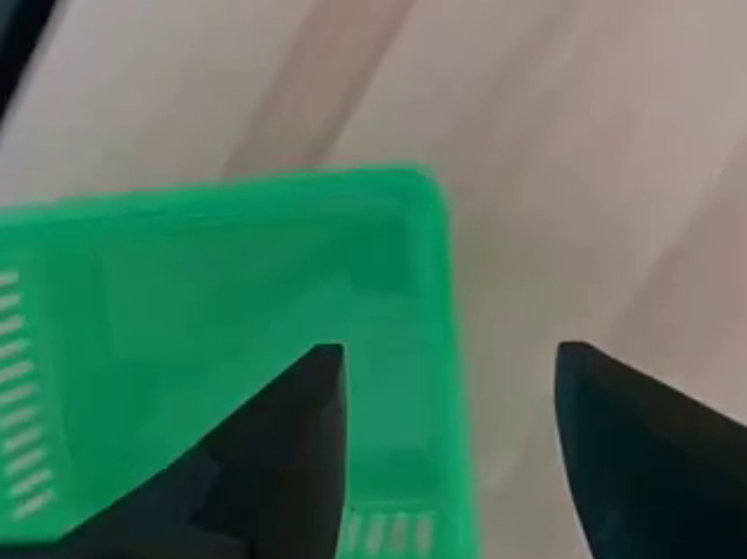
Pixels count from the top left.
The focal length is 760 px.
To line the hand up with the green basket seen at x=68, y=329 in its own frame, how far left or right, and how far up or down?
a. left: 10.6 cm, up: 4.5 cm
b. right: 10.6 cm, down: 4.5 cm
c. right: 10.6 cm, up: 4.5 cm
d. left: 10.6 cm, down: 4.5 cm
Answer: d.
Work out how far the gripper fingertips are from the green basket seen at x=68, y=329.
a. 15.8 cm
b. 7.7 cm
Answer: a.
